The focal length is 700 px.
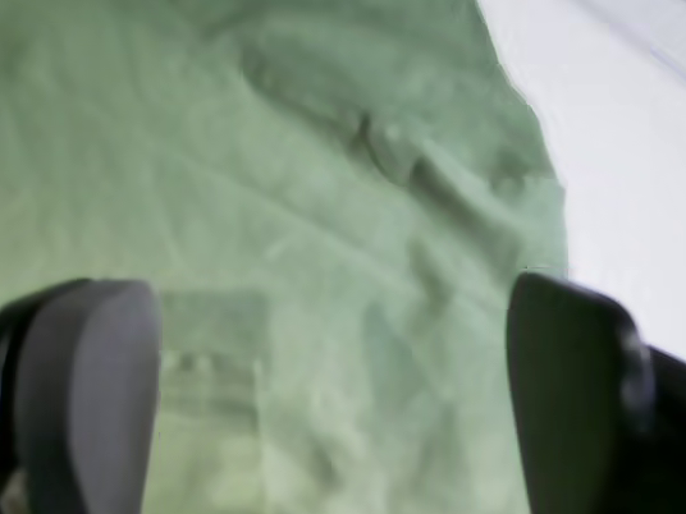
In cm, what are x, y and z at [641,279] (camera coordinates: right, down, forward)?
(11.5, 0.9, 27.3)

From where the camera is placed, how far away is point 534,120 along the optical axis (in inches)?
10.78

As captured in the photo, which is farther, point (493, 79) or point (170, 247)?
point (493, 79)

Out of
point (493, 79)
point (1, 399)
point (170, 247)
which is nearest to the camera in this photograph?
point (1, 399)

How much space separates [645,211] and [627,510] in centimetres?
23.1

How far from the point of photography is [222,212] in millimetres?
205

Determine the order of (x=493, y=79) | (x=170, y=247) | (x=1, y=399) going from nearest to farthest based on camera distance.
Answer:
1. (x=1, y=399)
2. (x=170, y=247)
3. (x=493, y=79)

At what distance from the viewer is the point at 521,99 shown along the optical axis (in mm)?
276

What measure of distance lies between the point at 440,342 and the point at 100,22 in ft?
0.458

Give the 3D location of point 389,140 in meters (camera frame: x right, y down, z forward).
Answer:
(0.015, -0.038, 0.239)

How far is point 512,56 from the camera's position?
11.18 inches

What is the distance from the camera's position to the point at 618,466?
0.257ft

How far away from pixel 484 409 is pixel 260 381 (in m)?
0.074

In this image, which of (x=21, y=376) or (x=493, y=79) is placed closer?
(x=21, y=376)

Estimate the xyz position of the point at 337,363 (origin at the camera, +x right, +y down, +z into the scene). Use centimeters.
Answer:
(-0.2, 3.1, 20.2)

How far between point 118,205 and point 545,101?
174 mm

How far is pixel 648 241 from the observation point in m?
0.283

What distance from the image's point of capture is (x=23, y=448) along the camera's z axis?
74mm

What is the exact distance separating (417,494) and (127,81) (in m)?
0.146

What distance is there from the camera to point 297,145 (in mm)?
224

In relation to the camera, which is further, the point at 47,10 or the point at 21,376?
the point at 47,10

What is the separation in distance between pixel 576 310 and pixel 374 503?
12.2cm

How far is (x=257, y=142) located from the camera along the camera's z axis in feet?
0.716
